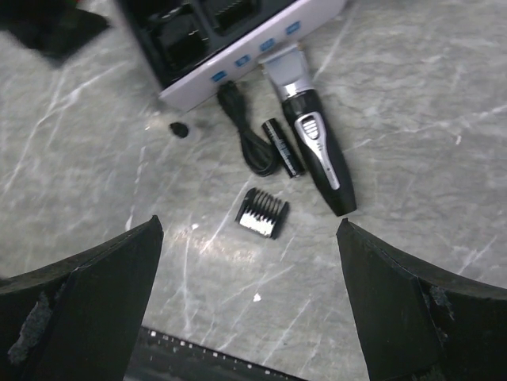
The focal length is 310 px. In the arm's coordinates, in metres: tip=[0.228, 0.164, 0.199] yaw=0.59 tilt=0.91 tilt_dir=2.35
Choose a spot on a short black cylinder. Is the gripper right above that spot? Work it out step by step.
Short black cylinder: at (283, 148)
Spot straight below the gripper: (298, 208)
Error right in the image: about -0.013 m
Error up in the image: about 0.063 m
Image right, in the arm's axes = (cos(yaw), sin(yaw)) = (cos(0.59), sin(0.59)) = (0.831, 0.556)
Image up, in the arm's axes = (-sin(yaw), cos(yaw)) = (-0.556, 0.831)
Move = error right * image right + error up * image up = -0.013 * (0.831, 0.556) + 0.063 * (-0.556, 0.831) = (-0.046, 0.045) m
Target = tip + move = (0.228, 0.164) + (-0.046, 0.045) = (0.182, 0.209) m
Distance to move = sqrt((-0.046)^2 + 0.045^2) = 0.064 m
Lined up (within 0.02 m)? 0.064 >= 0.02, so no
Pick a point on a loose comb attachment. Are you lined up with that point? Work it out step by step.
Loose comb attachment: at (262, 213)
Spot straight below the gripper: (298, 208)
Error right in the image: about -0.037 m
Error up in the image: about -0.005 m
Image right, in the arm's axes = (cos(yaw), sin(yaw)) = (cos(0.59), sin(0.59)) = (0.831, 0.556)
Image up, in the arm's axes = (-sin(yaw), cos(yaw)) = (-0.556, 0.831)
Move = error right * image right + error up * image up = -0.037 * (0.831, 0.556) + (-0.005) * (-0.556, 0.831) = (-0.028, -0.025) m
Target = tip + move = (0.228, 0.164) + (-0.028, -0.025) = (0.200, 0.139) m
Distance to move = sqrt((-0.028)^2 + (-0.025)^2) = 0.038 m
Lined up (within 0.02 m)? 0.038 >= 0.02, so no
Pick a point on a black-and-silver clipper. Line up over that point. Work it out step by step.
Black-and-silver clipper: at (314, 148)
Spot straight below the gripper: (298, 208)
Error right in the image: about 0.020 m
Error up in the image: about 0.058 m
Image right, in the arm's axes = (cos(yaw), sin(yaw)) = (cos(0.59), sin(0.59)) = (0.831, 0.556)
Image up, in the arm's axes = (-sin(yaw), cos(yaw)) = (-0.556, 0.831)
Move = error right * image right + error up * image up = 0.020 * (0.831, 0.556) + 0.058 * (-0.556, 0.831) = (-0.016, 0.059) m
Target = tip + move = (0.228, 0.164) + (-0.016, 0.059) = (0.212, 0.223) m
Distance to move = sqrt((-0.016)^2 + 0.059^2) = 0.061 m
Lined up before moving (within 0.02 m)? 0.061 >= 0.02, so no
